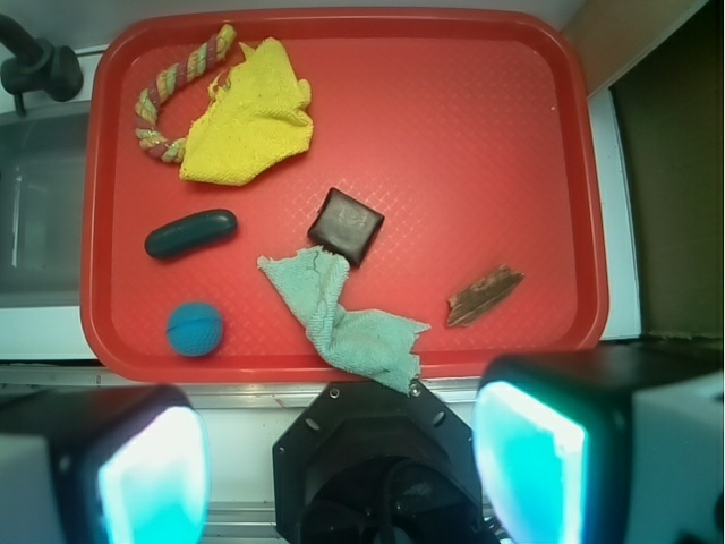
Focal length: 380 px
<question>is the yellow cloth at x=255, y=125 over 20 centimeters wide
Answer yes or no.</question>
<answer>no</answer>
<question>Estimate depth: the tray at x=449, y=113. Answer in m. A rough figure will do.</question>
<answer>0.30 meters</answer>
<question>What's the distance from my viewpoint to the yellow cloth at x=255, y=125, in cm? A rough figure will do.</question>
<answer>28 centimeters</answer>
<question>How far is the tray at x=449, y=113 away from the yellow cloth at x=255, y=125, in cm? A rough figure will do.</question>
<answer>16 centimeters</answer>
